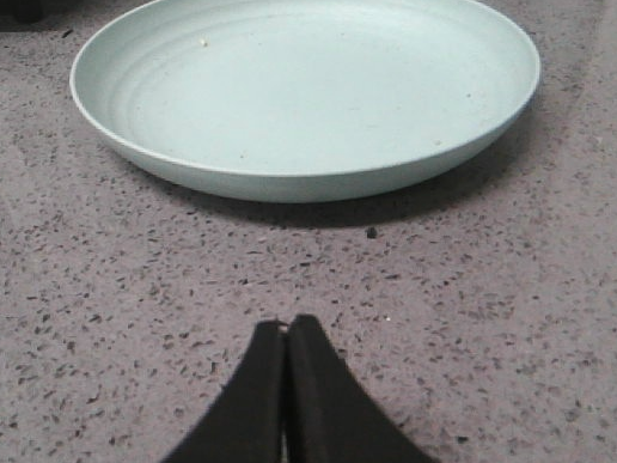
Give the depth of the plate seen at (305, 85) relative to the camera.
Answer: 284mm
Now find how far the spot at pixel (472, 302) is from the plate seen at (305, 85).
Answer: 148mm
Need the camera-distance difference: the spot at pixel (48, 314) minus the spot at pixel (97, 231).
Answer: -29mm
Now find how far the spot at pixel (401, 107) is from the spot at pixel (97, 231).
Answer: 143mm
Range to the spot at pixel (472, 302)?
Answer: 181mm
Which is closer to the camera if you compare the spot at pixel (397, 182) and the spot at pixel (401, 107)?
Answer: The spot at pixel (397, 182)
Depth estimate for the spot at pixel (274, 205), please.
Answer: 219mm
